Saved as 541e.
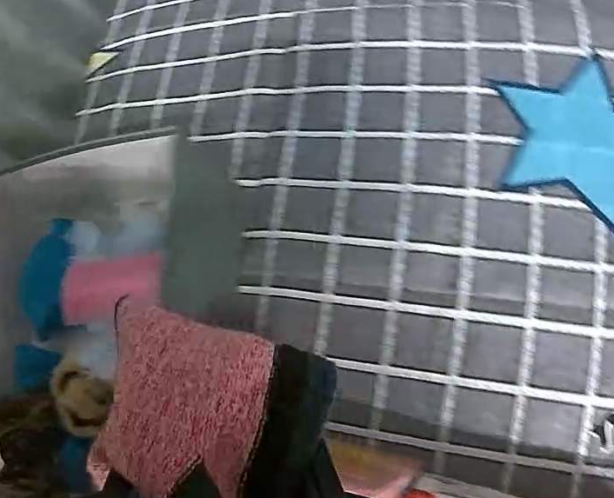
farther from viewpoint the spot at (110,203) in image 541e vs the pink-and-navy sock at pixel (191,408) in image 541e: The spot at (110,203) in image 541e.
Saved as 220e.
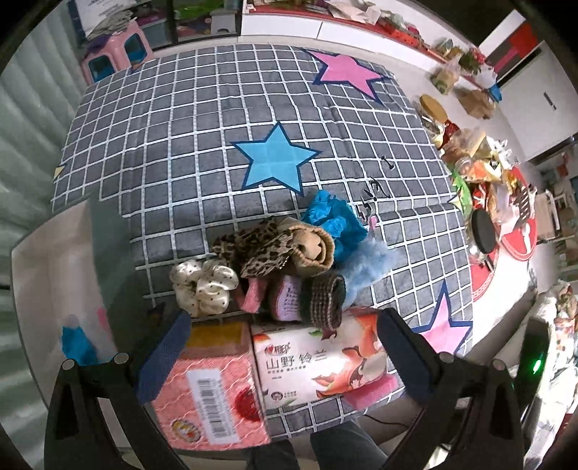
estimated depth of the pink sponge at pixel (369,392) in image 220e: 222 mm.
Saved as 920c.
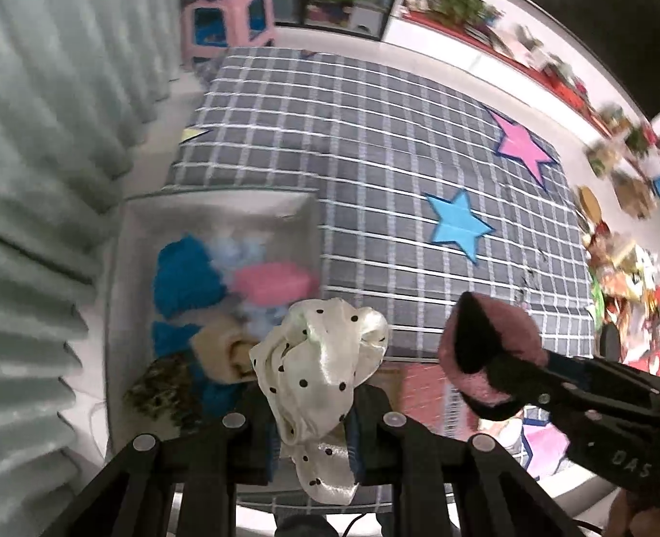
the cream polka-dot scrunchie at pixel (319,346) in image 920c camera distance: 84 mm.
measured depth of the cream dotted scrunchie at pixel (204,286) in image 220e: 207 mm.
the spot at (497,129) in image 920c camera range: 508 mm.
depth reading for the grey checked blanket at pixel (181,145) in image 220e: 287 mm.
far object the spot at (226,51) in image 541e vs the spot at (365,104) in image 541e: The spot at (226,51) in image 541e.
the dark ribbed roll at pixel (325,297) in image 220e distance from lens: 193 mm.
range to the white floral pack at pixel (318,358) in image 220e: 205 mm.
